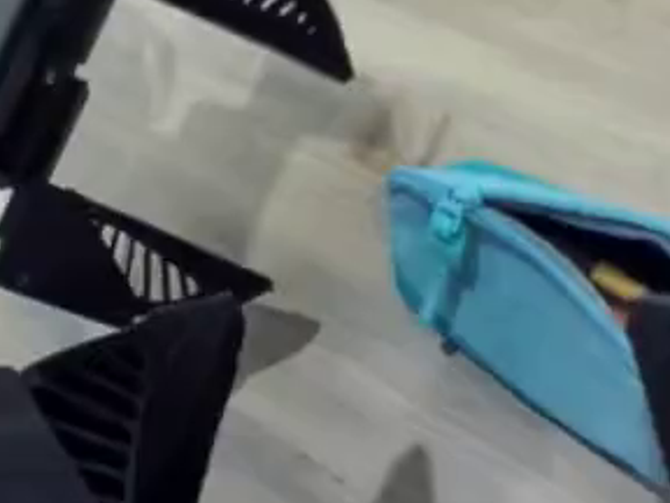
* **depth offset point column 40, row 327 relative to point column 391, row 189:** 3.8 inches
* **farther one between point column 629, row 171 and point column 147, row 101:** point column 147, row 101
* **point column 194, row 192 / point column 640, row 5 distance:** 10.1 inches
